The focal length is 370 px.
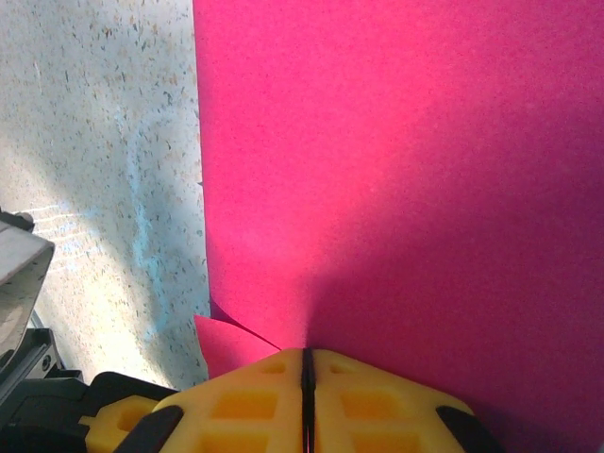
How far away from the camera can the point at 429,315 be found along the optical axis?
0.221 ft

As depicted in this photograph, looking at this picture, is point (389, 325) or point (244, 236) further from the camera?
point (244, 236)

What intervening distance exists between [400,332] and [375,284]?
0.034 feet

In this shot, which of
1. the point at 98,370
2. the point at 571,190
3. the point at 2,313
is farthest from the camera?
the point at 98,370

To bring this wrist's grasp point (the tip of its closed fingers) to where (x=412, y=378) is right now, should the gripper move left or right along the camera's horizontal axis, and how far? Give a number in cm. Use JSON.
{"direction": "right", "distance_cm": 2.0}

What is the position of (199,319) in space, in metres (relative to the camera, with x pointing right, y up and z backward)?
(-0.037, -0.032, -0.133)

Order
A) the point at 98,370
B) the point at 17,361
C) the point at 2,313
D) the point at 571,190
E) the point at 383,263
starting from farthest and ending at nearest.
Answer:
1. the point at 98,370
2. the point at 17,361
3. the point at 2,313
4. the point at 383,263
5. the point at 571,190

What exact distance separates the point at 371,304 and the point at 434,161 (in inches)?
1.24

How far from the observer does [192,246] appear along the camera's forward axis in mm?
128

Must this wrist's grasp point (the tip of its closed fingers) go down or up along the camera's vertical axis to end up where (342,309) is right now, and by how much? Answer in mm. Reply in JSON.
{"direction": "up", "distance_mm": 17}

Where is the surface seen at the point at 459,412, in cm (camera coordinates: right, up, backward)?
(2.5, -3.0, -6.0)

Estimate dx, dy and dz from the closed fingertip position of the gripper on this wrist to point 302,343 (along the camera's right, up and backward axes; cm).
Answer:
(-0.2, 0.6, -0.1)

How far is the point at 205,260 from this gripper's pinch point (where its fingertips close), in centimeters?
5.2

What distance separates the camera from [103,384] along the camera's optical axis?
122 mm

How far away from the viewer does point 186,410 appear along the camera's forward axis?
62mm

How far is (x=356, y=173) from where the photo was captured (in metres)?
0.071

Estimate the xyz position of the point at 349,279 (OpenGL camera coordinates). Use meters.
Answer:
(0.010, -0.010, -0.078)

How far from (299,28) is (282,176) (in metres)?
0.030

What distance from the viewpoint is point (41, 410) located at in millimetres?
107

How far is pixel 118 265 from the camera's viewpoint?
0.191 meters

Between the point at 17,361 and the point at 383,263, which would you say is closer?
the point at 383,263

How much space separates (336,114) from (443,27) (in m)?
0.023

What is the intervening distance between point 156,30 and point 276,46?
0.194 ft

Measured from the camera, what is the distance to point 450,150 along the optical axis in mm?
58

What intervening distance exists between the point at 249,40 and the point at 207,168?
3.8 cm

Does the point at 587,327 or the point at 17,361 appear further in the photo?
the point at 17,361

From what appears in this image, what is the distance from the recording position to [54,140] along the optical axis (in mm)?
229
